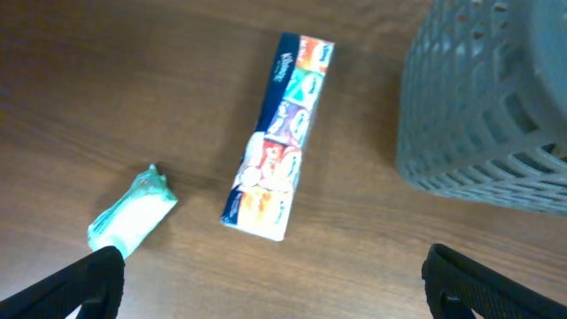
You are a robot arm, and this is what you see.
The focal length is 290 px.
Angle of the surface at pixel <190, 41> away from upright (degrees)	90 deg
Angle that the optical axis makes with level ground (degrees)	75 deg
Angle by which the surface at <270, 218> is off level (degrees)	11 deg
